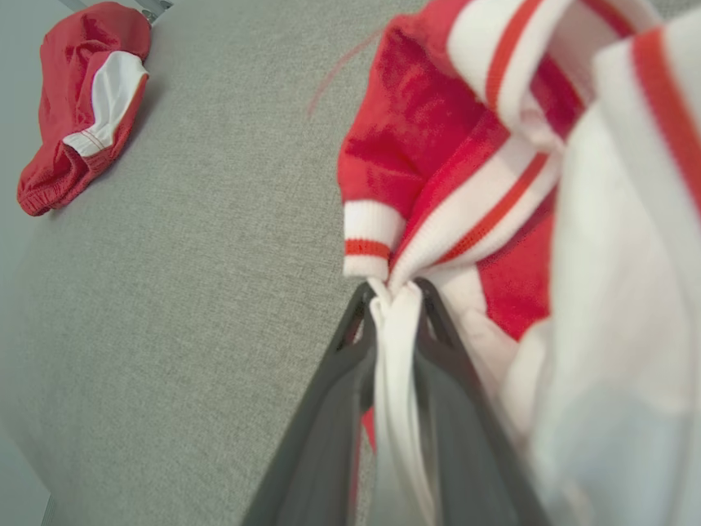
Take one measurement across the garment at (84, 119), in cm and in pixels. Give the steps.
True size ≈ 18.6 cm
Edges: (71, 200), (103, 2)
Size in the image = √((103 − 71)² + (200 − 2)²) = 201 px
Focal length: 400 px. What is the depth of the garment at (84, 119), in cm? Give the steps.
Depth = focal length × true size ÷ size in the image = 400 × 18.6 ÷ 201 = 37.0 cm
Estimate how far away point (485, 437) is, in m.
0.061
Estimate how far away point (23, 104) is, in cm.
69.8
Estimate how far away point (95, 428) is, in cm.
24.2
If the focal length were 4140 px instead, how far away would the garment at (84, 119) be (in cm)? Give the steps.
Depth = focal length × true size ÷ size in the image = 4140 × 18.6 ÷ 201 = 383.1 cm
